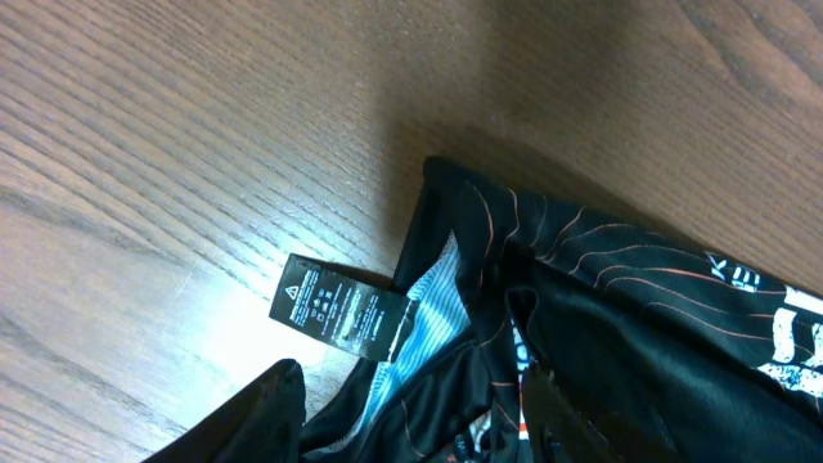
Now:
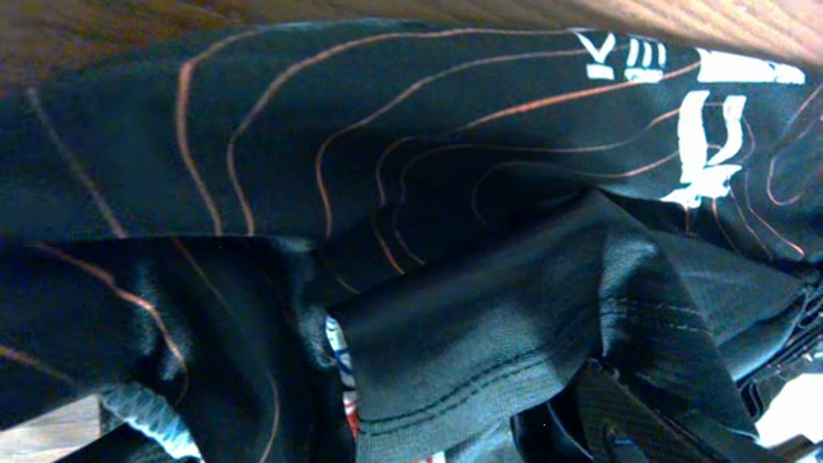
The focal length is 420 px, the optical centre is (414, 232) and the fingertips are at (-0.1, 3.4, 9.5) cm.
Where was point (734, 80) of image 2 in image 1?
[814, 311]
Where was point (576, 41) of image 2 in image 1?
[706, 256]
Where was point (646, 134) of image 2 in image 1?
[745, 319]
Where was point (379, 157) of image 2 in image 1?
[602, 270]
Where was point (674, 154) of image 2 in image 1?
[769, 339]
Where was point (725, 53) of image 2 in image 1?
[809, 295]
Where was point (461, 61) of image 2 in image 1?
[649, 243]
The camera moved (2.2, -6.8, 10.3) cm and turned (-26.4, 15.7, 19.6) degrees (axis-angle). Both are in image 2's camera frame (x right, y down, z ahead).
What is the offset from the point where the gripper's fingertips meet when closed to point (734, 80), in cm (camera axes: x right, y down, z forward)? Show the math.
Match in image 1: (814, 311)
Lens distortion: small
Without the rotation = (814, 311) rotated by (26.4, -15.7, -19.6) degrees = (631, 11)
Parallax in x = 631 - 734 = -103 px
Pixels from centre = 631 - 414 = 217 px
Depth = (focal length * move right - pixels from centre * move ahead) / parallax = (420 * 2.2 - 217 * 10.3) / (-103) = (924 - 2235.1) / (-103) = -1311.1 / (-103) = 12.7 cm
Right of the camera: about 9.8 cm
Down from the camera: about -4.7 cm
From the fingertips = (right, down, depth) - fingertips = (9.8, -4.7, 12.7) - (-0.1, 3.4, 9.5) = (9.9, -8.1, 3.2) cm
Would closing now pinch that exact spot? no
